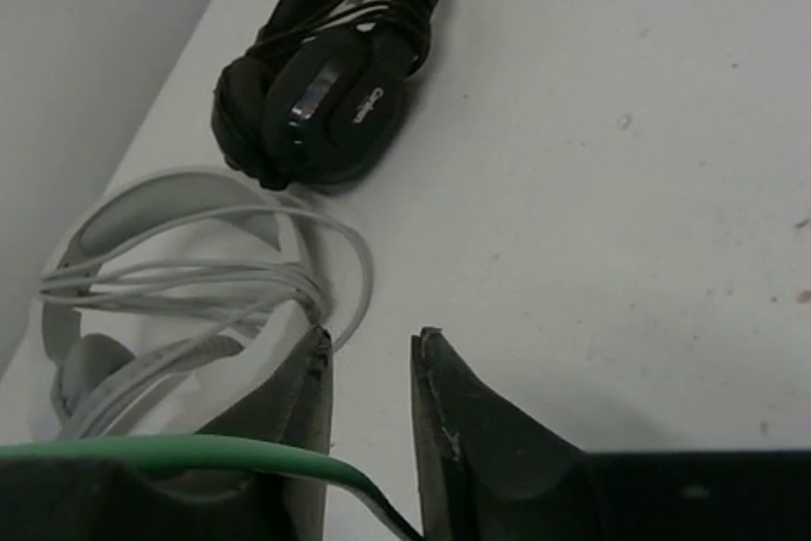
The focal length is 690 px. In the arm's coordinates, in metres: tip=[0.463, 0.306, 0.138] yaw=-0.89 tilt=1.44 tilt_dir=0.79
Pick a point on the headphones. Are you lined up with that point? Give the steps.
Headphones: pixel (311, 103)
Going straight down, the gripper lands at: (629, 466)
Offset right in the image ~ -0.106 m
Offset up in the image ~ 0.189 m
Image right, in the arm's axes = (cos(yaw), sin(yaw)) = (cos(-0.89), sin(-0.89)) = (0.629, -0.777)
Image up, in the arm's axes = (-sin(yaw), cos(yaw)) = (0.777, 0.629)
Move = offset right * image right + offset up * image up = -0.106 * (0.629, -0.777) + 0.189 * (0.777, 0.629) = (0.080, 0.201) m
Target = tip + move = (0.463, 0.306) + (0.080, 0.201) = (0.543, 0.507) m
Length of the move = sqrt(0.080**2 + 0.201**2) = 0.216 m
Lined up (within 0.02 m)? 0.216 >= 0.02, so no
